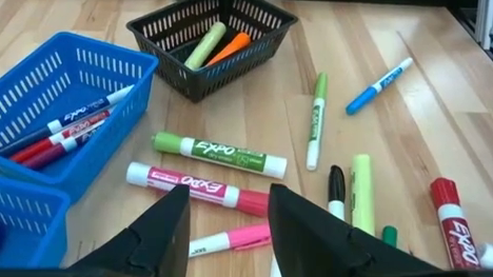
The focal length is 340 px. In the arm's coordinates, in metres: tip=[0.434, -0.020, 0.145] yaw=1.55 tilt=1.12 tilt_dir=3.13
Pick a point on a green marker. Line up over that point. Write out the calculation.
Green marker: pixel (320, 85)
Going straight down, the gripper lands: below the image
Offset right in the image ≈ 0.117 m
Offset up in the image ≈ 0.235 m
Image right, in the arm's axes = (cos(yaw), sin(yaw)) = (cos(1.55), sin(1.55)) = (0.021, 1.000)
Image up, in the arm's axes = (-sin(yaw), cos(yaw)) = (-1.000, 0.021)
Move = offset right · image right + offset up · image up = 0.117 · (0.021, 1.000) + 0.235 · (-1.000, 0.021) = (-0.233, 0.122) m
Goal = tip + move = (0.434, -0.020) + (-0.233, 0.122) = (0.201, 0.102) m
Length of the move = √((-0.233)² + 0.122²) = 0.263 m
Already lined up (within 0.02 m)? 0.263 ≥ 0.02, so no
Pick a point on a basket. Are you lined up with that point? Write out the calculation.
Basket: pixel (169, 32)
Going straight down, the gripper lands: below the image
Offset right in the image ≈ -0.048 m
Offset up in the image ≈ 0.304 m
Image right, in the arm's axes = (cos(yaw), sin(yaw)) = (cos(1.55), sin(1.55)) = (0.021, 1.000)
Image up, in the arm's axes = (-sin(yaw), cos(yaw)) = (-1.000, 0.021)
Move = offset right · image right + offset up · image up = -0.048 · (0.021, 1.000) + 0.304 · (-1.000, 0.021) = (-0.305, -0.042) m
Goal = tip + move = (0.434, -0.020) + (-0.305, -0.042) = (0.129, -0.062) m
Length of the move = √((-0.305)² + (-0.042)²) = 0.308 m
Lined up (within 0.02 m)? 0.308 ≥ 0.02, so no
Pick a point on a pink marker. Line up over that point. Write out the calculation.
Pink marker: pixel (145, 176)
Going straight down, the gripper lands: below the image
Offset right in the image ≈ -0.058 m
Offset up in the image ≈ 0.113 m
Image right, in the arm's axes = (cos(yaw), sin(yaw)) = (cos(1.55), sin(1.55)) = (0.021, 1.000)
Image up, in the arm's axes = (-sin(yaw), cos(yaw)) = (-1.000, 0.021)
Move = offset right · image right + offset up · image up = -0.058 · (0.021, 1.000) + 0.113 · (-1.000, 0.021) = (-0.114, -0.056) m
Goal = tip + move = (0.434, -0.020) + (-0.114, -0.056) = (0.320, -0.076) m
Length of the move = √((-0.114)² + (-0.056)²) = 0.127 m
Already lined up (within 0.02 m)? 0.127 ≥ 0.02, so no
